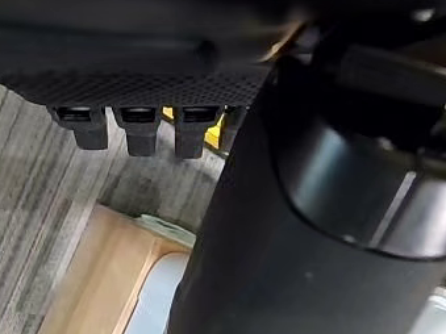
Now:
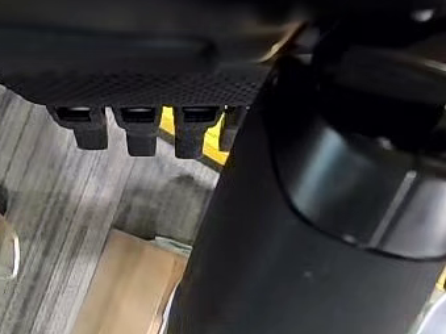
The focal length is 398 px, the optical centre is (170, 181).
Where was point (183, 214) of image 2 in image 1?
[173, 193]
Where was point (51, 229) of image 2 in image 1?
[34, 201]
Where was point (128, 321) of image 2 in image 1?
[106, 299]
